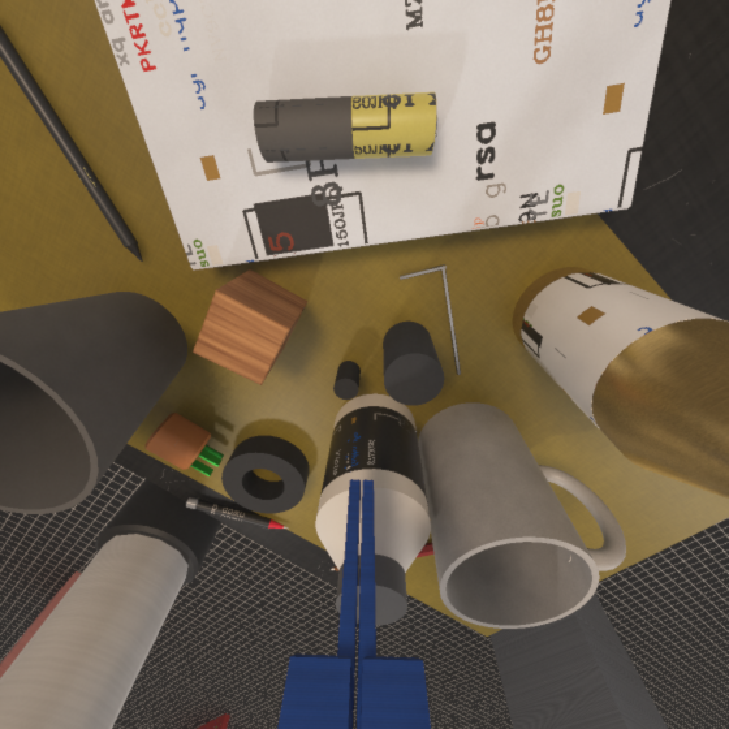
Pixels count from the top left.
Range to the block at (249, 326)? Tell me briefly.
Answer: Maybe 16.3 cm.
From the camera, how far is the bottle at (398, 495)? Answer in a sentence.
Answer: The depth is 16.0 cm.
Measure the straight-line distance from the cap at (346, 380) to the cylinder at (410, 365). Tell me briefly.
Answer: Close to 4.7 cm.
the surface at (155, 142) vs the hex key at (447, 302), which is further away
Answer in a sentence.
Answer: My answer is the hex key at (447, 302).
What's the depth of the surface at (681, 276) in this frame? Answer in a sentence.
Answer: The camera is 19.1 cm from the surface at (681, 276).
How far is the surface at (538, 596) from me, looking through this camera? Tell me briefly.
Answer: 18.0 cm from the camera.
